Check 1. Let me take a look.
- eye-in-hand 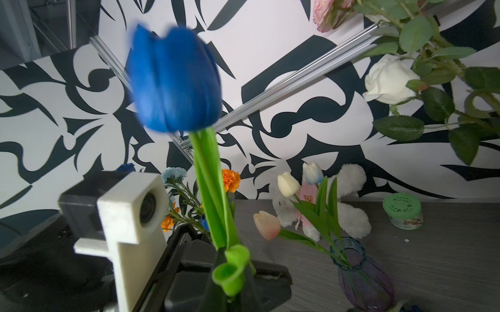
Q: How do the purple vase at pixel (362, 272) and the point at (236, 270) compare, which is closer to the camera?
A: The point at (236, 270).
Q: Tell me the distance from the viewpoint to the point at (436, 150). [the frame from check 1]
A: 0.383 meters.
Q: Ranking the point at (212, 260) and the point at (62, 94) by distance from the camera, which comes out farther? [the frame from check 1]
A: The point at (62, 94).
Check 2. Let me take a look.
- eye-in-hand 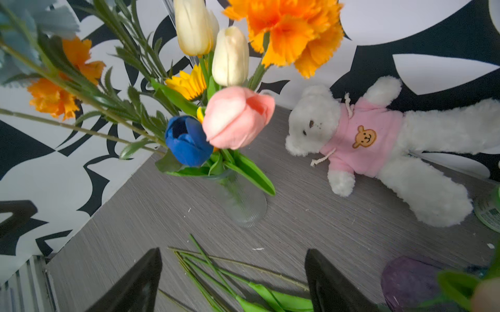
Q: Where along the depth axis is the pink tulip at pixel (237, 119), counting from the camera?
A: 0.092 meters.
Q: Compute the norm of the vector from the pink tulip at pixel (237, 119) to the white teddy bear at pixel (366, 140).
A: 0.317 meters.
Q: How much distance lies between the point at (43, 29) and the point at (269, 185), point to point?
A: 0.211 meters.
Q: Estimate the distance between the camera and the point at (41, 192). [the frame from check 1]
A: 0.561 meters.
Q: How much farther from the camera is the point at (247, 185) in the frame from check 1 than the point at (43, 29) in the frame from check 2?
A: 0.765 meters.
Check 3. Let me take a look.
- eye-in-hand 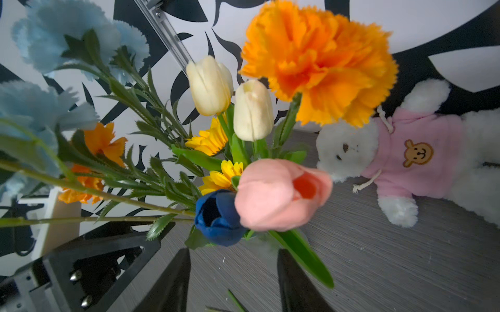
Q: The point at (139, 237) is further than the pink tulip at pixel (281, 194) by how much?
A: 0.095 meters.
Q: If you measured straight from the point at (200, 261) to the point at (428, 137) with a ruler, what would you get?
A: 0.482 meters.
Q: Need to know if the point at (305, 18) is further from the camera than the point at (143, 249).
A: No.
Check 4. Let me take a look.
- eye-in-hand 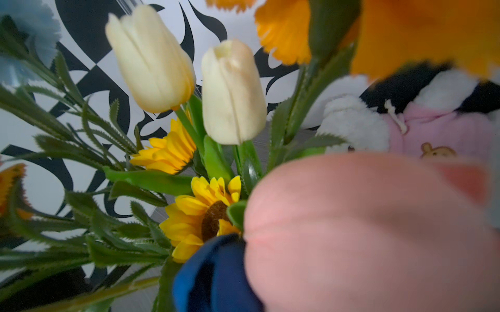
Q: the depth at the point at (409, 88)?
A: 0.262 meters.
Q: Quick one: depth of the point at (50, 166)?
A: 0.358 meters.
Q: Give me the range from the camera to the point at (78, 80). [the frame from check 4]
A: 0.363 meters.
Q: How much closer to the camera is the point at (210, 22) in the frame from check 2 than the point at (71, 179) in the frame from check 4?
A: 0.235 meters.
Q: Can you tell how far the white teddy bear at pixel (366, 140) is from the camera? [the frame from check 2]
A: 0.313 meters.
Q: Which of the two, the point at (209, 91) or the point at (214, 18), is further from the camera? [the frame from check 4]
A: The point at (214, 18).
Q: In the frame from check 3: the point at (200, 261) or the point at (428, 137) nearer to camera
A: The point at (428, 137).
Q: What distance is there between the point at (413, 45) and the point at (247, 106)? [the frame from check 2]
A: 0.346 meters.
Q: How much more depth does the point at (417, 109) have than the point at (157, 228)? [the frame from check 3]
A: 0.126 meters.
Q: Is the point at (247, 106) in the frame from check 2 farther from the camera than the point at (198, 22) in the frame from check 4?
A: No.
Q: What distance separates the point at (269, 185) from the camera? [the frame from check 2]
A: 0.203 meters.
